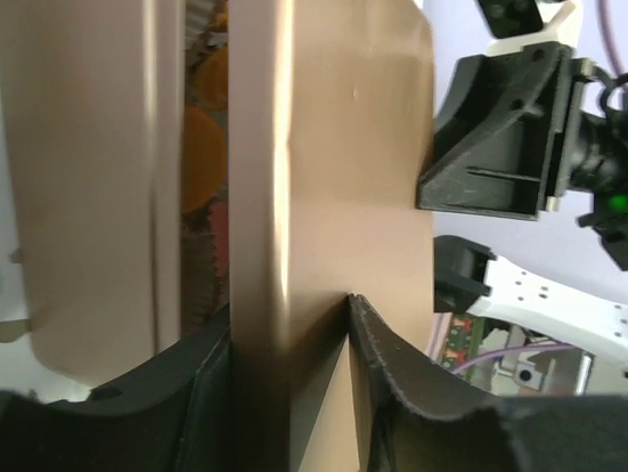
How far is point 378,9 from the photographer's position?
0.156 metres

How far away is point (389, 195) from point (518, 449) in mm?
154

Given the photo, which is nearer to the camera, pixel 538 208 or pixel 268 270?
pixel 268 270

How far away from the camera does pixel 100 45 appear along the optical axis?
0.116 meters

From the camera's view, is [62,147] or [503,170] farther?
[503,170]

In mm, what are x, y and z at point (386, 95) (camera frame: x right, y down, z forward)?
(29, -55, 171)

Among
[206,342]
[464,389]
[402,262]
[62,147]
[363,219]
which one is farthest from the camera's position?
[402,262]

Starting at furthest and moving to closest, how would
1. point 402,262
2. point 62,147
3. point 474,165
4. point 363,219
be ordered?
point 474,165 > point 402,262 > point 363,219 > point 62,147

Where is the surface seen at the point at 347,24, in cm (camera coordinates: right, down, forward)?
(1.0, -6.2, 12.8)

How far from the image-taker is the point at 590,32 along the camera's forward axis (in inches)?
22.75

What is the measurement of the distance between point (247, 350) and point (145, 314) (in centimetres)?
4.7

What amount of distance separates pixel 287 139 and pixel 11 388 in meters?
0.129

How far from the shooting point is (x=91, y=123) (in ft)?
0.400

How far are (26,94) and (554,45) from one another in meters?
0.255

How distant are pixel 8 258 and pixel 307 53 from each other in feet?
0.361

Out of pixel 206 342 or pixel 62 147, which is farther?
pixel 62 147

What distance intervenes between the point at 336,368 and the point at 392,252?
69 mm

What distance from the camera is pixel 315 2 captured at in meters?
0.108

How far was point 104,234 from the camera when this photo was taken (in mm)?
130

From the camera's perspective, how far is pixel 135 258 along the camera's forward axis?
13.0cm

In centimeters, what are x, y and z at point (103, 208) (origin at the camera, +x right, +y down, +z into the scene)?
(-6.0, -0.8, 12.8)

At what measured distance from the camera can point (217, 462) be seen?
9.2 centimetres

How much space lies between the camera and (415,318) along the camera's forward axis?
9.33 inches
